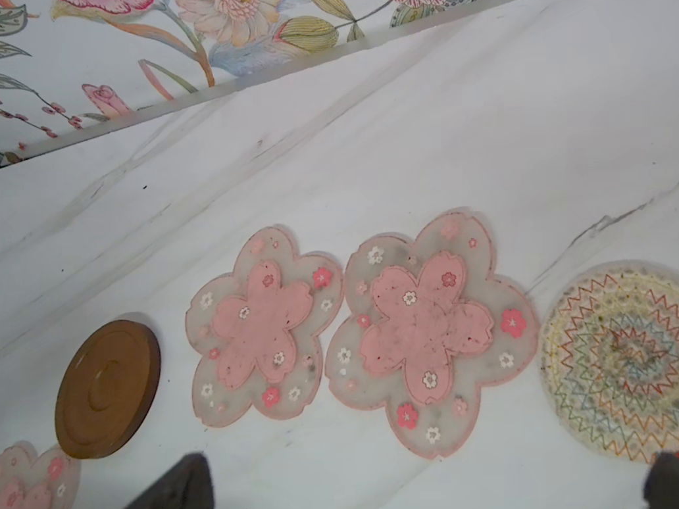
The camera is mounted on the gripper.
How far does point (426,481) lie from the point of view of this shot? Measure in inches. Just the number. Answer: 10.9
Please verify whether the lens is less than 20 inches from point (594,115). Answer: Yes
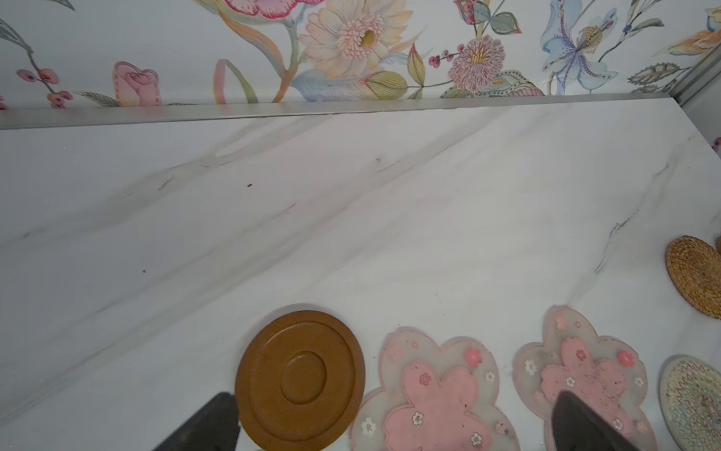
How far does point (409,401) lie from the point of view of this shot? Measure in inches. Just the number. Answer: 11.6
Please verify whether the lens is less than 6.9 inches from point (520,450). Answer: No
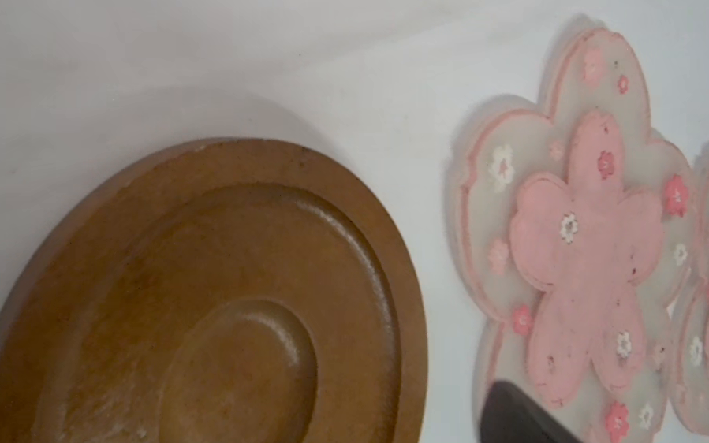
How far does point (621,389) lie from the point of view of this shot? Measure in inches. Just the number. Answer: 9.8
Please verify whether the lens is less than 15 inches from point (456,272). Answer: Yes
